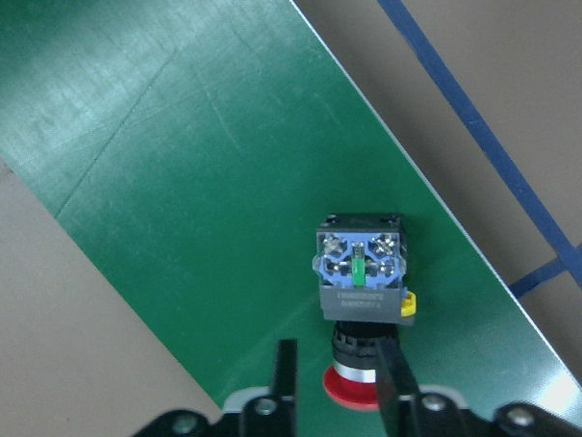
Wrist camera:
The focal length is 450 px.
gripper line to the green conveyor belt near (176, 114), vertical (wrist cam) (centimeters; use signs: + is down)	-9.4
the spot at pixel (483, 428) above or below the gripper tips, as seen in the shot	below
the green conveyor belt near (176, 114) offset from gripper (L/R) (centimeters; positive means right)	-6.8
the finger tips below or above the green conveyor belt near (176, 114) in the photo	below
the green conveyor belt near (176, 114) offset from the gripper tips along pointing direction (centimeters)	4.9
